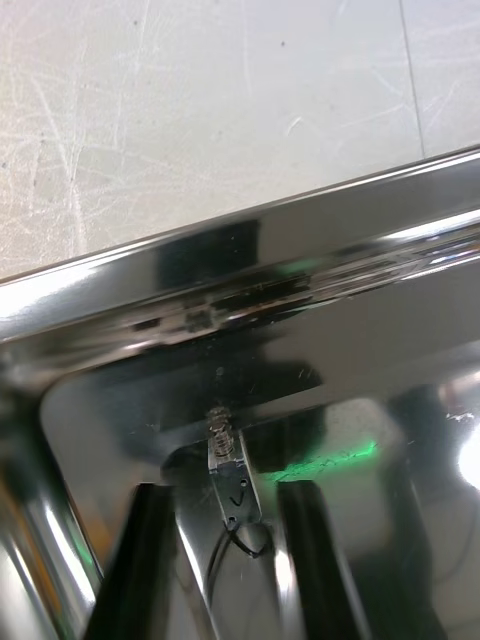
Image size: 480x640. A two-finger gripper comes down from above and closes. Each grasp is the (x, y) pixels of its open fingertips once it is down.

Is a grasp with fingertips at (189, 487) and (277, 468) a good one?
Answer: Yes

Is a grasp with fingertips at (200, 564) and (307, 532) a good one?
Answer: No

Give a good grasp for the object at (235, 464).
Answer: [[178, 497], [291, 467]]

